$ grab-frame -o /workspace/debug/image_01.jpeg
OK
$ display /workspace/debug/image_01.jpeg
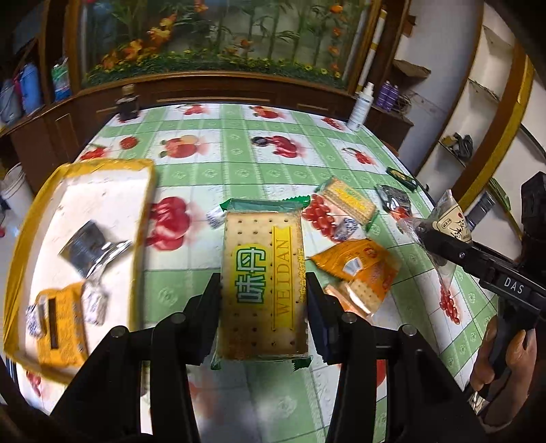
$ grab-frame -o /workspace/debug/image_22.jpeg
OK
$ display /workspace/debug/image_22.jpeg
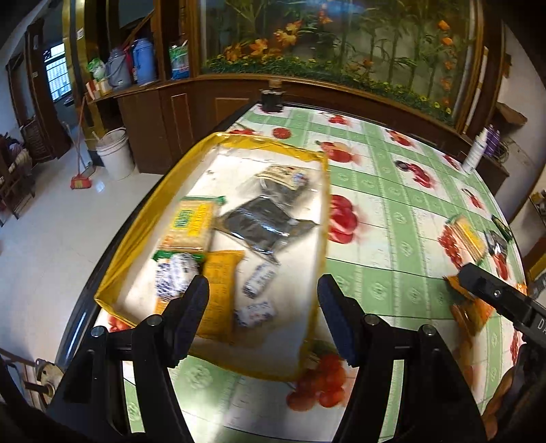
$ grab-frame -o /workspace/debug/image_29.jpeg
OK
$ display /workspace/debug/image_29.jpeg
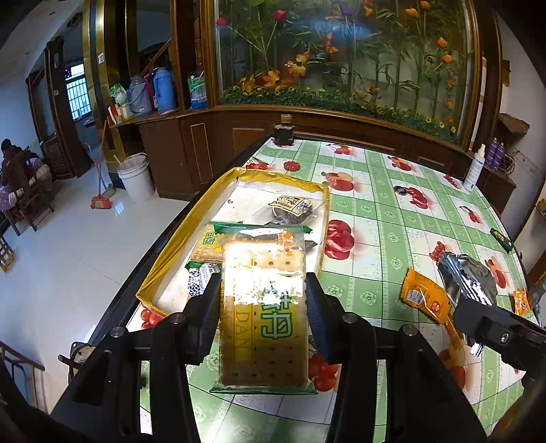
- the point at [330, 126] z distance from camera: 1153 mm
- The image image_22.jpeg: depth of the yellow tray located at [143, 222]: 203 mm
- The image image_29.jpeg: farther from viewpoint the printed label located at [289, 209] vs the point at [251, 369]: The printed label located at [289, 209]
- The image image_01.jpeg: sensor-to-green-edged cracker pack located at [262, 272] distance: 110 mm
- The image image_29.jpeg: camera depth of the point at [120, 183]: 1908 mm
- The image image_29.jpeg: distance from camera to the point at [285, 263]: 114 mm
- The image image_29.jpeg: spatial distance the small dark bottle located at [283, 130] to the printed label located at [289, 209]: 378 mm
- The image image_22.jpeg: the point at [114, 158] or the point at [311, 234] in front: The point at [311, 234]
